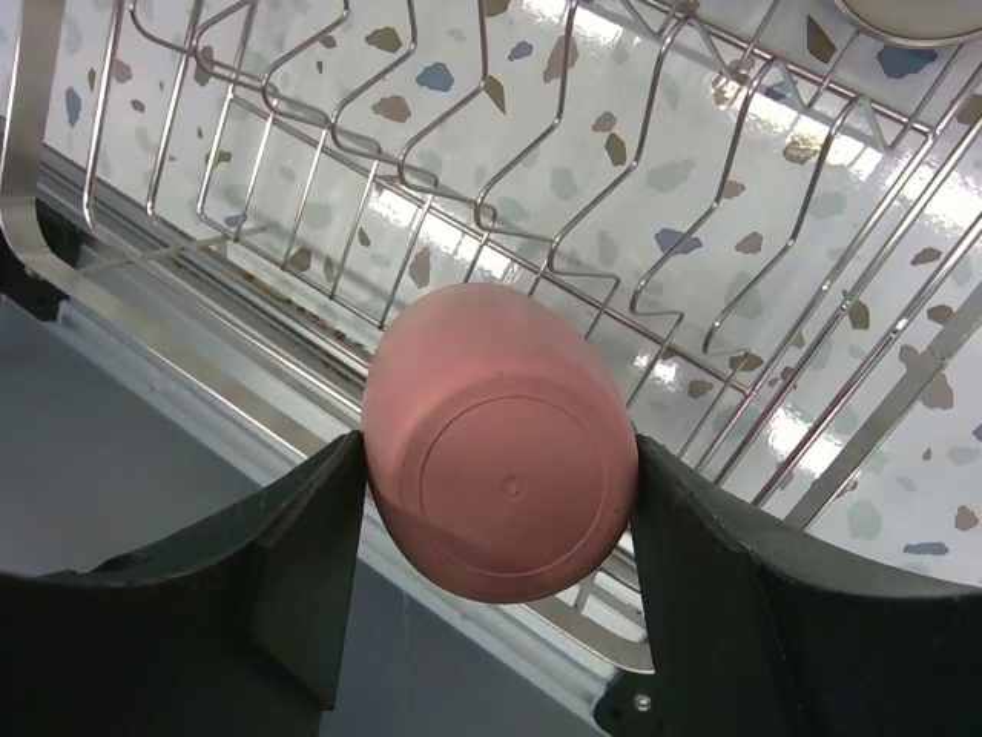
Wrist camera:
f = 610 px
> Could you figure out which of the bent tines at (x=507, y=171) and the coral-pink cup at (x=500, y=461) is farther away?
bent tines
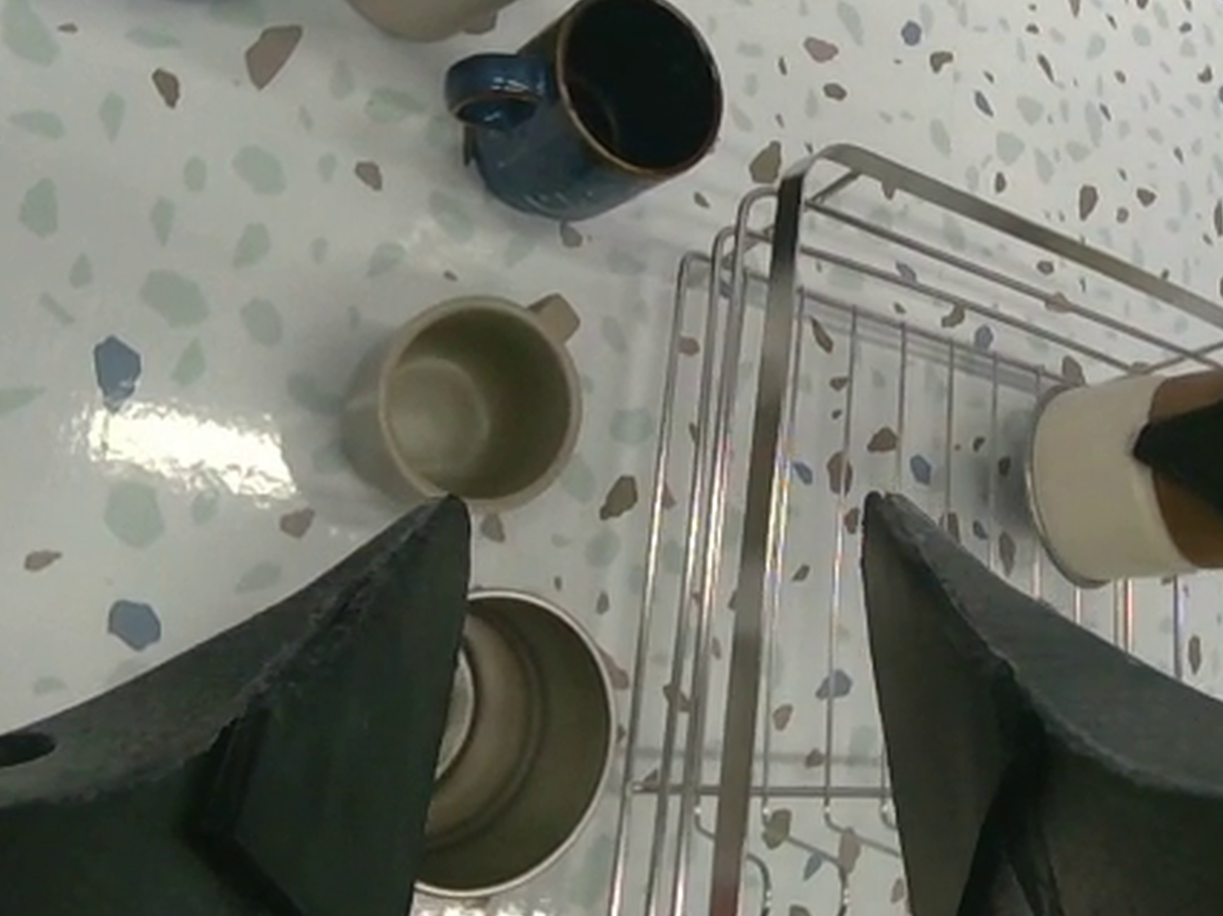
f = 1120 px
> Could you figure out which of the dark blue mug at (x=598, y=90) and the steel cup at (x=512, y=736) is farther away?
dark blue mug
